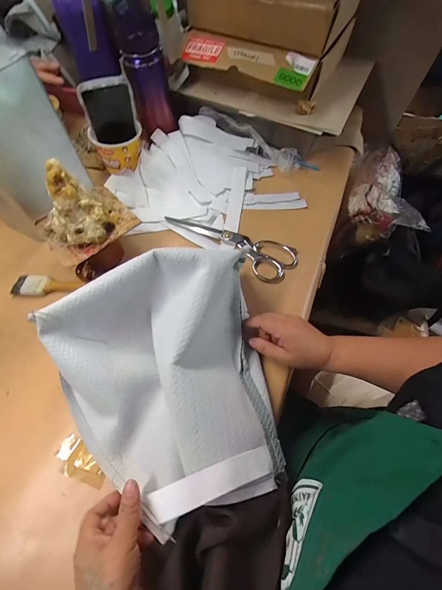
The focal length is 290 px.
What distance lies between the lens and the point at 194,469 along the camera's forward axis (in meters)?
0.290

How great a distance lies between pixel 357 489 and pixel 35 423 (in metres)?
0.384

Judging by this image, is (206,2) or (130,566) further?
(206,2)

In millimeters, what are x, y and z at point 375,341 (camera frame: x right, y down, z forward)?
(197, 60, 369)

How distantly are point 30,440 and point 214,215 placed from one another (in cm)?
44.2

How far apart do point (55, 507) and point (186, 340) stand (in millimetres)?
246

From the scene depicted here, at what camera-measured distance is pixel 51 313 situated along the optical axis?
0.324 meters

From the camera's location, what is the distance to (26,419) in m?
0.384

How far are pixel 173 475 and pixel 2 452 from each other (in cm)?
22.7

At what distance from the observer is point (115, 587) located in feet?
0.753

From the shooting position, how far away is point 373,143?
71.5 cm

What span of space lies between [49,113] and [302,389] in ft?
2.071

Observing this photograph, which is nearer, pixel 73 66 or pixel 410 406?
pixel 410 406

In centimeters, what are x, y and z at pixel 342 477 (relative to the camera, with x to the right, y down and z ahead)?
(10.0, 15.0, 23.8)

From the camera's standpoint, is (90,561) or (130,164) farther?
(130,164)

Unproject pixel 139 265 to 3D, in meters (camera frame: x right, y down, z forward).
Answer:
(-0.098, -0.036, 0.346)

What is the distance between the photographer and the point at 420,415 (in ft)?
0.718

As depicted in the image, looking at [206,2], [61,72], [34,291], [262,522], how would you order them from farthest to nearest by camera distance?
[61,72] > [206,2] > [34,291] > [262,522]

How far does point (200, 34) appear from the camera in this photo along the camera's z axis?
526 millimetres

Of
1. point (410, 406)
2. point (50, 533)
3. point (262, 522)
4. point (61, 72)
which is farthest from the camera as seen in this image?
point (61, 72)

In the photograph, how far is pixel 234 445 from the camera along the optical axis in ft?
0.986

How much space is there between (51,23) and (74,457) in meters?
0.751

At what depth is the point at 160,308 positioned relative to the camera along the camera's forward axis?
0.385 metres
